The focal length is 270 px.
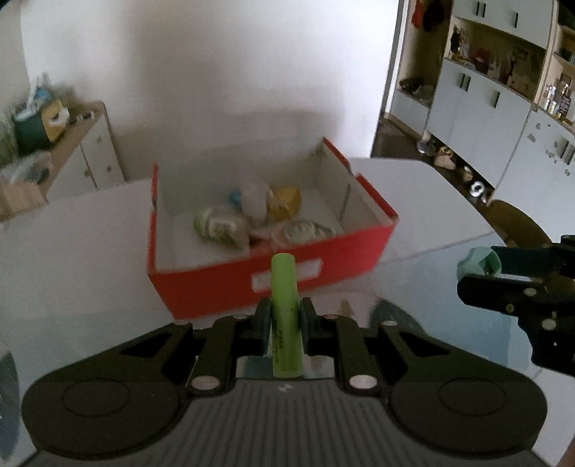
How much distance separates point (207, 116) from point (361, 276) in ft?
3.14

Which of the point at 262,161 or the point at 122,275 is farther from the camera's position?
the point at 262,161

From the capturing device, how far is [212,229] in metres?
0.36

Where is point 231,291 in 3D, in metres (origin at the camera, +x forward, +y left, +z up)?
(0.276, 0.055, -0.056)

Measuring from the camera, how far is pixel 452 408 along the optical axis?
4.1 centimetres

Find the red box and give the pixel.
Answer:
(266, 287)

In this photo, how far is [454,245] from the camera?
1.333ft

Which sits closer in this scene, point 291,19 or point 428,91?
point 291,19

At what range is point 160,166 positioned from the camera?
0.35m

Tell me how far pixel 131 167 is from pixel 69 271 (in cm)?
88.4

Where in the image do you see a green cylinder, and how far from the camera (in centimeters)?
(283,316), 13.0 centimeters

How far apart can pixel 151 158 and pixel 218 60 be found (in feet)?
1.69

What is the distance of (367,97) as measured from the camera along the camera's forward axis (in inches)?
43.78

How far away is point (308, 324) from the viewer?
3.88 inches

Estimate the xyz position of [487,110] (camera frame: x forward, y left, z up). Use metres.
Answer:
(1.432, -1.547, 0.975)

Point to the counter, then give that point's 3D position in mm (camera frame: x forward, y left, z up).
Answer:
(72,251), at (357, 366, -23)

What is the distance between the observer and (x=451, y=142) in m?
1.92

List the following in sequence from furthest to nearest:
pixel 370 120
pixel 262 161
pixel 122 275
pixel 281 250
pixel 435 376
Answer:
pixel 370 120, pixel 262 161, pixel 122 275, pixel 281 250, pixel 435 376

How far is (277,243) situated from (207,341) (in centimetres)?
28.6

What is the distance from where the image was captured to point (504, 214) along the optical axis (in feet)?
1.59
